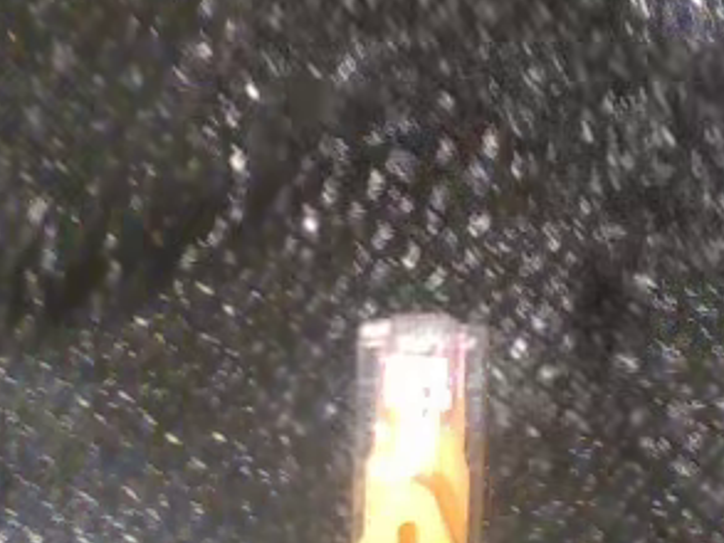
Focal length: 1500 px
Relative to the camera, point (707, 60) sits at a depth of 14.8 inches.
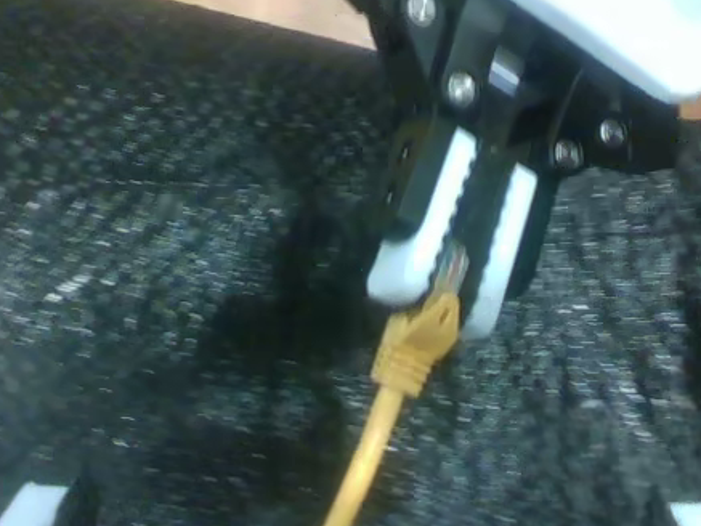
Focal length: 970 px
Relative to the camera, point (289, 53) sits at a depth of 20.8 inches.
